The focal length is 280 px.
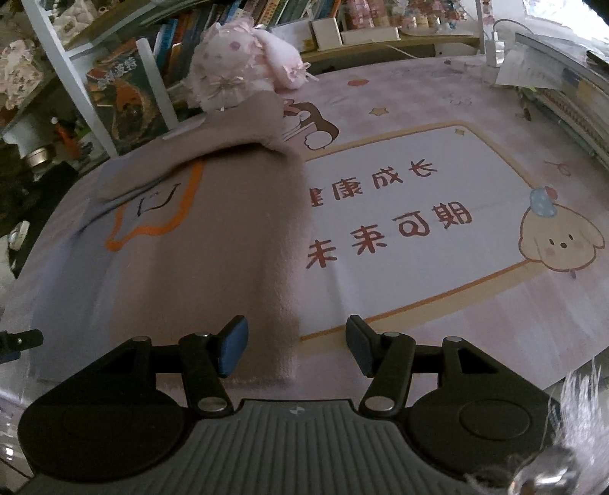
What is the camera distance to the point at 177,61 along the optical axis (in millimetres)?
503

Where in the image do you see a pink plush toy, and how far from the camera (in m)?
(236, 65), 0.408 m

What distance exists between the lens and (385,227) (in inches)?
8.14

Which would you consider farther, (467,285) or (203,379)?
(467,285)

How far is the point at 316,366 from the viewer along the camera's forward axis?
15.7cm

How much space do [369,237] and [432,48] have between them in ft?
2.73

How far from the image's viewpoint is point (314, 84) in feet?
1.49

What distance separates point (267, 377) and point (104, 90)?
65.3 centimetres

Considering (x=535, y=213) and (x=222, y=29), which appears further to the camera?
(x=222, y=29)

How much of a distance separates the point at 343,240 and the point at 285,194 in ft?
0.23

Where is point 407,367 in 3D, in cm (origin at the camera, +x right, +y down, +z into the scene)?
(3.2, 3.2, 7.0)

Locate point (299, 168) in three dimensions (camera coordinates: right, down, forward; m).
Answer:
(0.005, -0.082, 0.264)

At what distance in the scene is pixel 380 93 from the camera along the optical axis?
36.6 cm

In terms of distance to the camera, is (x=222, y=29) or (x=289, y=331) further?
(x=222, y=29)

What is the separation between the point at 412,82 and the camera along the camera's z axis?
0.37m

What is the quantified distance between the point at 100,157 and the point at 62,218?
10.11 inches

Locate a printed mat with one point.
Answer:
(419,213)

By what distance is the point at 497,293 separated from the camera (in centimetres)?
14.7

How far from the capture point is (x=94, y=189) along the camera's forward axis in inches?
16.32
